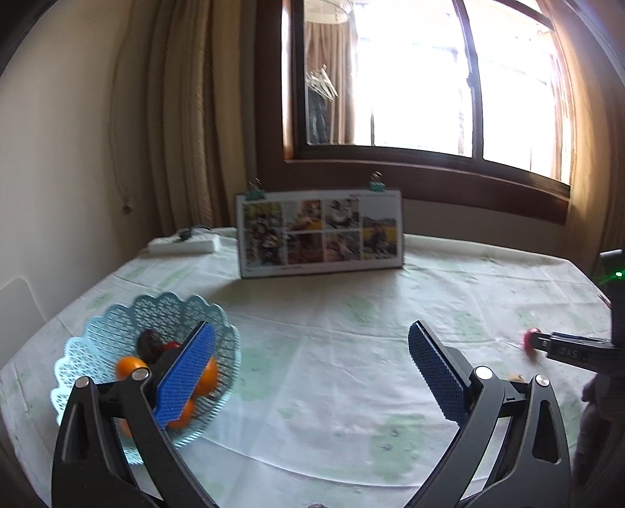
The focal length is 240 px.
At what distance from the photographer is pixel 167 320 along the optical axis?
25.0 centimetres

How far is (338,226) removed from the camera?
0.406 metres

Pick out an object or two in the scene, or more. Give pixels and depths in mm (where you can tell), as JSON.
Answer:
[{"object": "dark fruit", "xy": [150, 344], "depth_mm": 209}, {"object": "blue lattice basket", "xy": [98, 340]}]

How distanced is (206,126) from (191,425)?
815mm

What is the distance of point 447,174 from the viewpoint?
67.5 cm

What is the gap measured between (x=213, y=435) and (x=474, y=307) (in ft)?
1.216

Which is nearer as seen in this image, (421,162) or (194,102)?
(194,102)

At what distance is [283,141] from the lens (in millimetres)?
777

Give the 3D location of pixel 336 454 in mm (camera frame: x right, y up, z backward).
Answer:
(21, -157, -141)

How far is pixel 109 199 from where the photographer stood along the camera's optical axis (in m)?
0.595

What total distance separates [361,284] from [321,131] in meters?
0.775

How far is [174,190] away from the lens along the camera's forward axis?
0.763 meters

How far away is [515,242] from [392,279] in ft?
2.272

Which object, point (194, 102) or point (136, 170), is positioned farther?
point (136, 170)

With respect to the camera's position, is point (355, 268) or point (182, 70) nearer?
point (355, 268)

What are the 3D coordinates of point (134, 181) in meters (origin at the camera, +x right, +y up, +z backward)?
(-0.645, 0.275, -0.679)

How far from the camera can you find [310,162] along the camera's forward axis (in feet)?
2.581

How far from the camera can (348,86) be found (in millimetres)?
819
